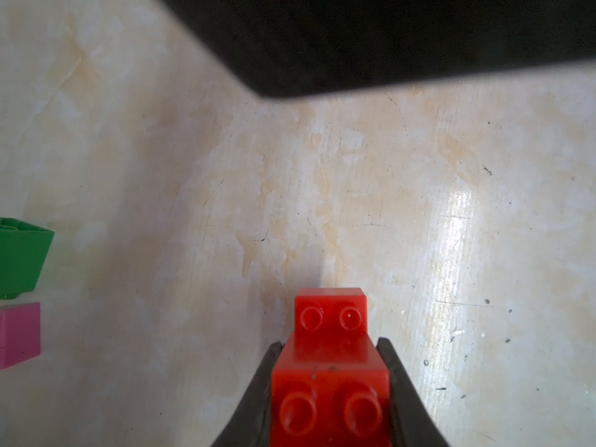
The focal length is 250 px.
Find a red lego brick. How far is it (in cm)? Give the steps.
Pixel: (330, 373)
Endpoints: (273, 369), (387, 369)
Size in the image = 387 - 273 = 114 px
Physical size ≈ 3.1 cm
Depth = focal length · physical size / size in the image = 250 · 3.1 / 114 = 6.8 cm
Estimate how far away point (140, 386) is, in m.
0.161
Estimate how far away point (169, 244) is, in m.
0.169
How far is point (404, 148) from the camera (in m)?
0.173
